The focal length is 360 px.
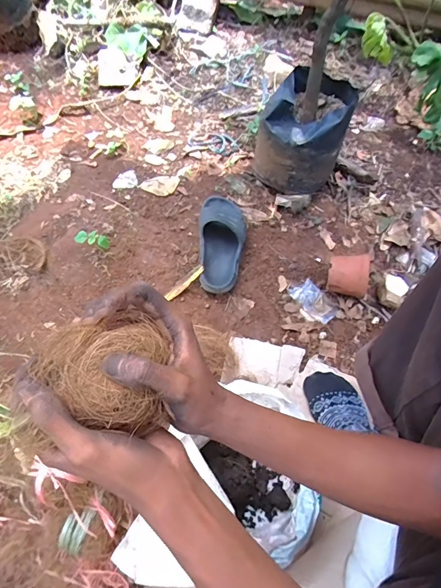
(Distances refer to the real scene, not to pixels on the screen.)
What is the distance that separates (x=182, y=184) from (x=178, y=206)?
85 millimetres

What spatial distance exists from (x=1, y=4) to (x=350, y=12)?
1360mm

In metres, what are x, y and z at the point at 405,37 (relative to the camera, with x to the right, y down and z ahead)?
(0.743, -1.029, 1.462)

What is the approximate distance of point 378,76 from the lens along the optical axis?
156.2 centimetres

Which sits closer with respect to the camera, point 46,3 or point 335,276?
point 335,276

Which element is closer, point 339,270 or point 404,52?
point 339,270

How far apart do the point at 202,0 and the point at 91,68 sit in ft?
1.67

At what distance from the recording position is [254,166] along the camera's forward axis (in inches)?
43.65

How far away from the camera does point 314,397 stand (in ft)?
2.31

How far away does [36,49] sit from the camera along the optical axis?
4.564 ft

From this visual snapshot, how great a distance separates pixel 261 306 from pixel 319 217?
0.37 m

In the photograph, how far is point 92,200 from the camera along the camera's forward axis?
102.0 cm

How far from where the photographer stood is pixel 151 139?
1179 mm

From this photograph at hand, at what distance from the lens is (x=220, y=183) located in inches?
42.20

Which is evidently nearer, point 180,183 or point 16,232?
point 16,232

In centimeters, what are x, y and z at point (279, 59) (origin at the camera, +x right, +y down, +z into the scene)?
(23.3, -92.5, 144.0)

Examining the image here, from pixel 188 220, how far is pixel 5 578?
811 mm

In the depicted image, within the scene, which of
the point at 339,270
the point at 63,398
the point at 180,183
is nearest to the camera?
the point at 63,398

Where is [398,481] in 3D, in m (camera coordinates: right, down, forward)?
(0.163, 0.171, 0.332)

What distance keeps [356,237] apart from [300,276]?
237 mm

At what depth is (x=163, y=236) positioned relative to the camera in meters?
0.96

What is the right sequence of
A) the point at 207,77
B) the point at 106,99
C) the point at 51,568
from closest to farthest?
the point at 51,568
the point at 106,99
the point at 207,77

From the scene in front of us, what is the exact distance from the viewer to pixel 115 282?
864 millimetres
